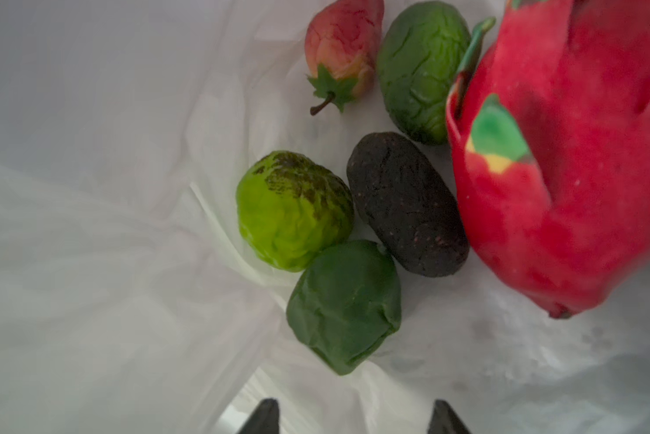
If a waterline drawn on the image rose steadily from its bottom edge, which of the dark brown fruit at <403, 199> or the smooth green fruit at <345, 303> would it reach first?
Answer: the smooth green fruit
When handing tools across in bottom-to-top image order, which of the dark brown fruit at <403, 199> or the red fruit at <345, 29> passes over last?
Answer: the red fruit
